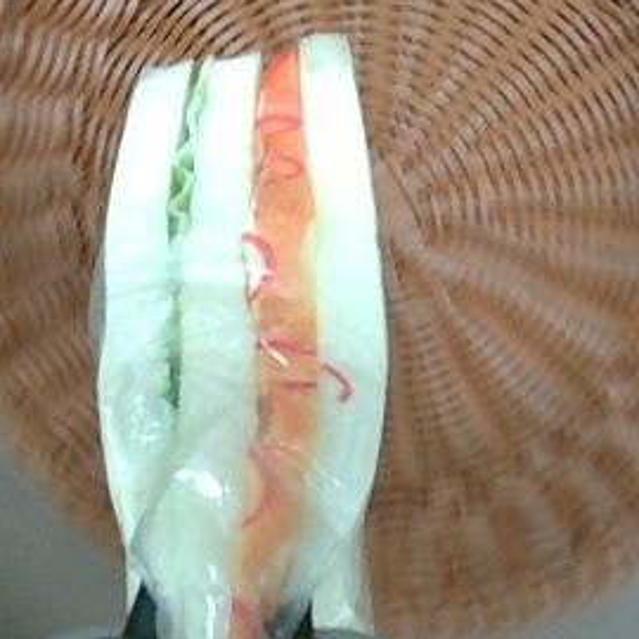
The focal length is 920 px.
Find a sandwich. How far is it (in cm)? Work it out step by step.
Location: (247, 356)
Edges: (103, 445), (382, 439)
Apparent span = √((382 - 103)² + (445 - 439)²) = 279 px
True span ≈ 4.5 cm
Distance from the camera = focal length · true span / apparent span = 920 · 4.5 / 279 = 14.8 cm
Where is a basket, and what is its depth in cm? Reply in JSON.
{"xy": [607, 188], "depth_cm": 32.0}
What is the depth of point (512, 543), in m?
0.319
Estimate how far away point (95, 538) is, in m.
0.320
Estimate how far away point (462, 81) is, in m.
0.321
